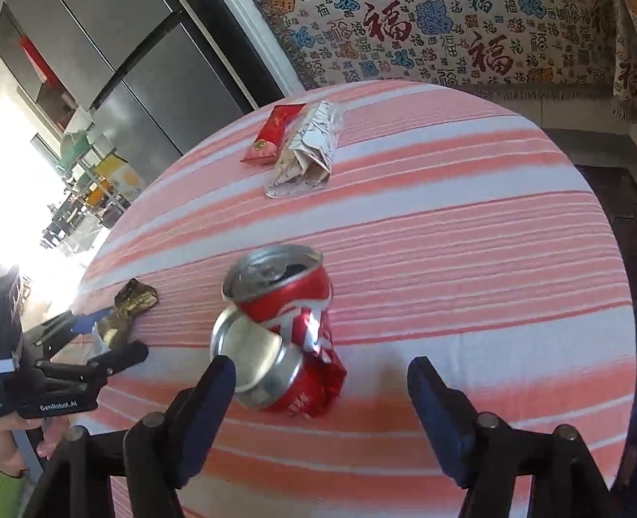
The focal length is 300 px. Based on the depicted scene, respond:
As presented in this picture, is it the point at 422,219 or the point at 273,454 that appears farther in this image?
the point at 422,219

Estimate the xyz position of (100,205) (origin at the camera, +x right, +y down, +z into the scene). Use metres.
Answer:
(-1.545, -0.408, 1.693)

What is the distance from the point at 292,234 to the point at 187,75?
0.92 meters

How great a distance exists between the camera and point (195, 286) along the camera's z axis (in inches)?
9.06

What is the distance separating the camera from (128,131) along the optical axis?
107.2cm

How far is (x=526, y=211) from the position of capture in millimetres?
147

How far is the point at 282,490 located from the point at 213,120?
107.9 cm

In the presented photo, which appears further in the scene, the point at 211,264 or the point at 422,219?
the point at 211,264

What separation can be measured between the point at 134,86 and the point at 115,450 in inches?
49.19

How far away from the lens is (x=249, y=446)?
0.13m

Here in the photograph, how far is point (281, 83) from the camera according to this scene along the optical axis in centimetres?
75.1

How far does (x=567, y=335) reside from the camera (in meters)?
0.10

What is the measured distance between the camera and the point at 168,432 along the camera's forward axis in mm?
66

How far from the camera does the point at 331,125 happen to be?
228 mm

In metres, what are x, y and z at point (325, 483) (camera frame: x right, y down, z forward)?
(0.003, 0.099, 0.106)

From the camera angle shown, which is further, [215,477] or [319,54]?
[319,54]

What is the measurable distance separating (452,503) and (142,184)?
1.78 metres

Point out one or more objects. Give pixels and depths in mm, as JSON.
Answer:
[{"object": "crushed red soda can", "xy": [280, 332], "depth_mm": 125}, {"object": "packet", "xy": [129, 307], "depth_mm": 229}, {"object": "grey fridge", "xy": [131, 59], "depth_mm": 734}]
